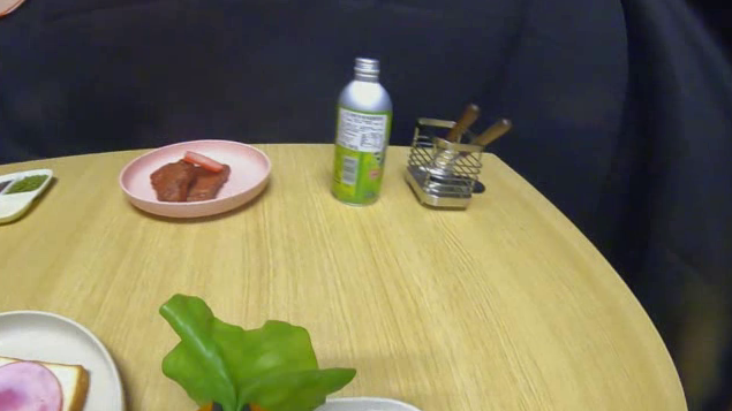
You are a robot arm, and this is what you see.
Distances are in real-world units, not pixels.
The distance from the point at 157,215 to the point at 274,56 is 16.4in.
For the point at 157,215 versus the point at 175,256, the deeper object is the point at 157,215.
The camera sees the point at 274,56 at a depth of 25.1in.
